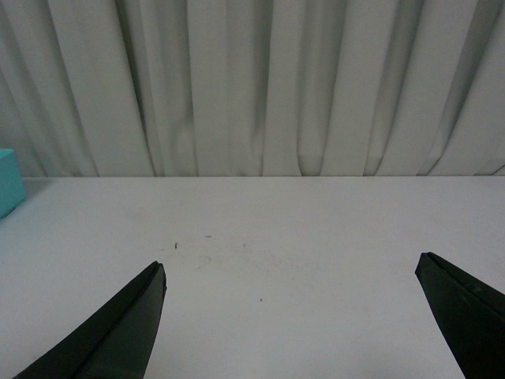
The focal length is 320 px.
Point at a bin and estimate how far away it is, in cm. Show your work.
Location: (9, 181)
Edges: (13, 150), (13, 209)
Apparent span = 209 − 150 = 59 px
Actual span ≈ 11.1 cm
Depth = focal length × actual span ÷ apparent span = 320 × 11.1 ÷ 59 = 60.2 cm
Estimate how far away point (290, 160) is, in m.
0.64
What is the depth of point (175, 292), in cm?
42.0
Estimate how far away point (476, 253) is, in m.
0.49
